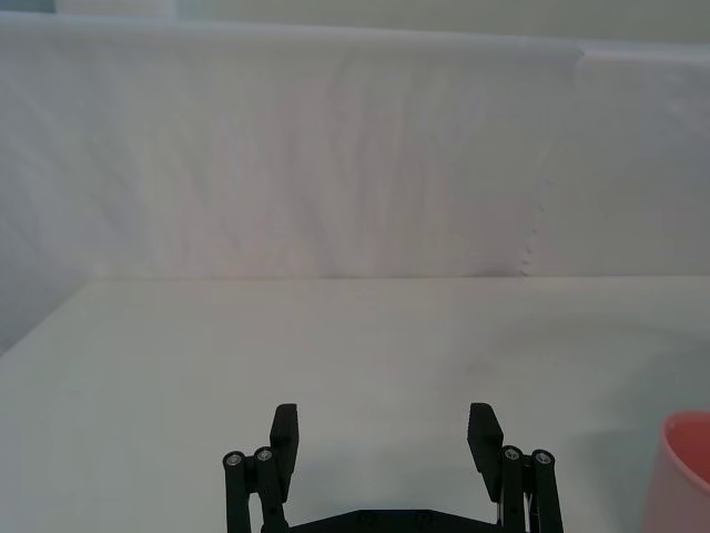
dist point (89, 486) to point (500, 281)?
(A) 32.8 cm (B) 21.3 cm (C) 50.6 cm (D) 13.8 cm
(C) 50.6 cm
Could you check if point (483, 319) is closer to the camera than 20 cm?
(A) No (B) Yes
(A) No
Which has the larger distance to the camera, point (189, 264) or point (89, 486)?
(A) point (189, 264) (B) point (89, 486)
(A) point (189, 264)
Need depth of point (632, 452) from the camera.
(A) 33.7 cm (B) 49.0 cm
(A) 33.7 cm
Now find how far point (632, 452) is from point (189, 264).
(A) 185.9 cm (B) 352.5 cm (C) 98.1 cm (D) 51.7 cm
(D) 51.7 cm
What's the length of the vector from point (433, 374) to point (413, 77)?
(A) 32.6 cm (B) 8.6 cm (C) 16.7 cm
(A) 32.6 cm
